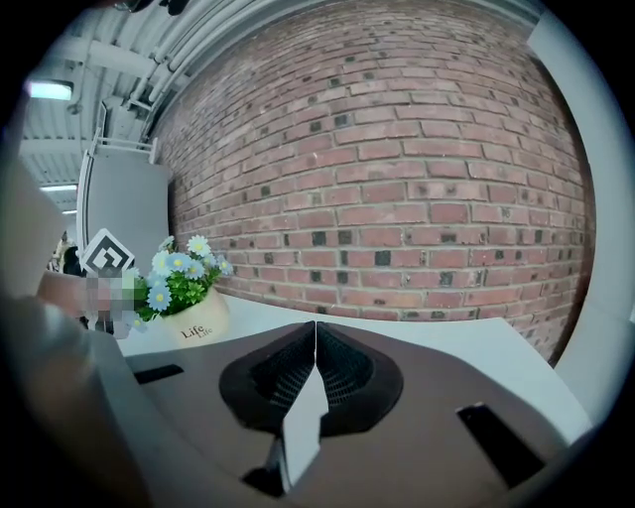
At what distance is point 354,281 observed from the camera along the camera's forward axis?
0.42 m

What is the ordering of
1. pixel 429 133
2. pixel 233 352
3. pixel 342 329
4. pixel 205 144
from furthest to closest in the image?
pixel 205 144 → pixel 429 133 → pixel 342 329 → pixel 233 352

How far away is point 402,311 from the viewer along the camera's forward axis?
385 mm

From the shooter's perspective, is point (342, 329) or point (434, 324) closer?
point (342, 329)

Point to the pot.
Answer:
(193, 322)

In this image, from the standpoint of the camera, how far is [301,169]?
427mm

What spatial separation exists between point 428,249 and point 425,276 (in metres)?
0.07

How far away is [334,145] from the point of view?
14.99 inches

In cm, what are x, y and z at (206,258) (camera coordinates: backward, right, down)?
(-24.7, -20.8, 1.1)

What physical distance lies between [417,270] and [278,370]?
41.0 cm

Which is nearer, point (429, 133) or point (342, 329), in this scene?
point (342, 329)

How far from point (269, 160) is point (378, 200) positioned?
0.39 meters

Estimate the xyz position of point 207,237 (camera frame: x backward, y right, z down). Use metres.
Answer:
(-0.645, -0.536, -0.074)

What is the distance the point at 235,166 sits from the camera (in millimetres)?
518

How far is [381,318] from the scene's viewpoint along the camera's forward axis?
0.41 meters

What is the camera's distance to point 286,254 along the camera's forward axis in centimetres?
49.2

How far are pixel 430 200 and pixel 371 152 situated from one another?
0.657 feet

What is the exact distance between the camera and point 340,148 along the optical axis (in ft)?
1.24
